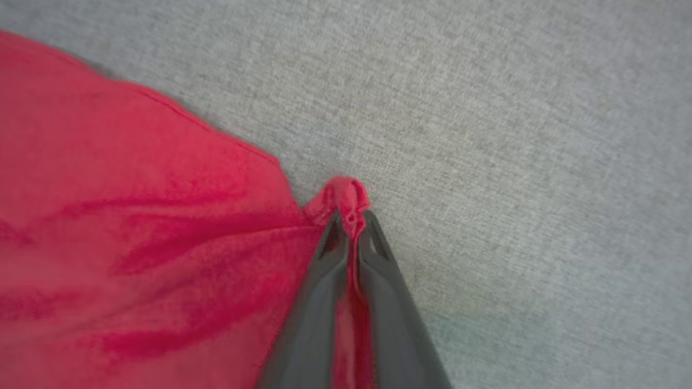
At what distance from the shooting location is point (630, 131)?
0.10 m

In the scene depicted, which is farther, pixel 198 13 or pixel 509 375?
pixel 509 375

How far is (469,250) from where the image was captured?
0.10 meters

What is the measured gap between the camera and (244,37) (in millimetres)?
85

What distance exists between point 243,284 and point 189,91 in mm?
66

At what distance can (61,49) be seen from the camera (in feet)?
0.28

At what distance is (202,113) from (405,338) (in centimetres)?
8.6

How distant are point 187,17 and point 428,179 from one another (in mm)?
93

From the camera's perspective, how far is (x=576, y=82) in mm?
92

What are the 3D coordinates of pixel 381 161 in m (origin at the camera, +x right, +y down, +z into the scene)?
(0.012, -0.011, 0.092)

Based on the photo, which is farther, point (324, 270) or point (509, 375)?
point (509, 375)

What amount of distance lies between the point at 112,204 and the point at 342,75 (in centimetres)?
8.6

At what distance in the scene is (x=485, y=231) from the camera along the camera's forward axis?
3.80 inches

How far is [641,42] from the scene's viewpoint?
92mm

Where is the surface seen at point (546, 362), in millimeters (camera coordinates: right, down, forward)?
(76, 64, 105)

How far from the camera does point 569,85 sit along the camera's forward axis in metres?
0.09

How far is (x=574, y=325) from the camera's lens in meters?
0.10

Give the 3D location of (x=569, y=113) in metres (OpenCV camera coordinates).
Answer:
(0.076, -0.028, 0.093)

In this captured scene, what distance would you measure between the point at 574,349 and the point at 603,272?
32 millimetres

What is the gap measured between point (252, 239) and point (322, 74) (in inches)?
2.29
